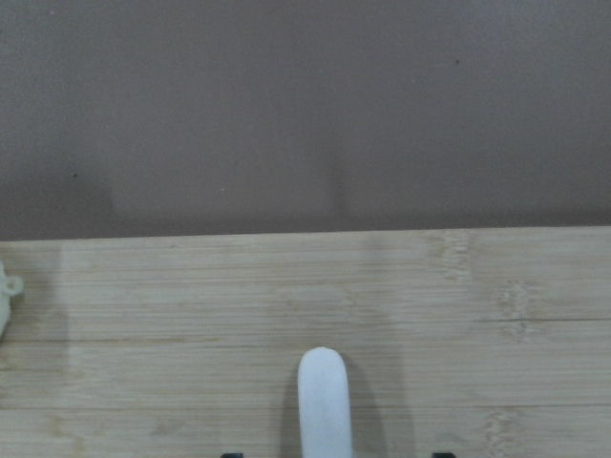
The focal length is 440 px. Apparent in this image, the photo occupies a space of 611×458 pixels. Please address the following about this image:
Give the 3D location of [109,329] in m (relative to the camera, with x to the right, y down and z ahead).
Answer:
(-0.073, 0.037, 0.165)

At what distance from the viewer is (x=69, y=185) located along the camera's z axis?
0.185m

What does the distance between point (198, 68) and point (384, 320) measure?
0.127 m

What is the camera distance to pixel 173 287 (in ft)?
0.544

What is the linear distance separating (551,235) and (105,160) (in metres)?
0.177

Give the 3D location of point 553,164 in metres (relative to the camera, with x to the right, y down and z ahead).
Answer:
(0.099, -0.027, 0.178)

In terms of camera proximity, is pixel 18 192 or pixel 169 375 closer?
pixel 169 375

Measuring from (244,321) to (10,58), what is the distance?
0.495 feet

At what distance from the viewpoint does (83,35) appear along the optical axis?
7.42 inches

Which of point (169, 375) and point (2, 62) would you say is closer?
point (169, 375)

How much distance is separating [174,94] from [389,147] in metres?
0.092

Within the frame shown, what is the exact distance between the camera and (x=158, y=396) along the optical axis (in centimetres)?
16.3

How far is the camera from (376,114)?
18.2 cm

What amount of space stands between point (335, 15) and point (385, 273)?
0.358 ft

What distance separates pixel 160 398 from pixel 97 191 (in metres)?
0.087

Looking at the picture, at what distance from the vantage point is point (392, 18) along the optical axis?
0.604 ft

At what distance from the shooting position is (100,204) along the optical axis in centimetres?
18.4

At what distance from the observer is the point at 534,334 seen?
0.522 ft

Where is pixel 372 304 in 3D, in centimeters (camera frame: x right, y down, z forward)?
(2.4, 2.7, 16.2)

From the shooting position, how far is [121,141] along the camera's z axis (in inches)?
7.30

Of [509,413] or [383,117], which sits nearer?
[509,413]
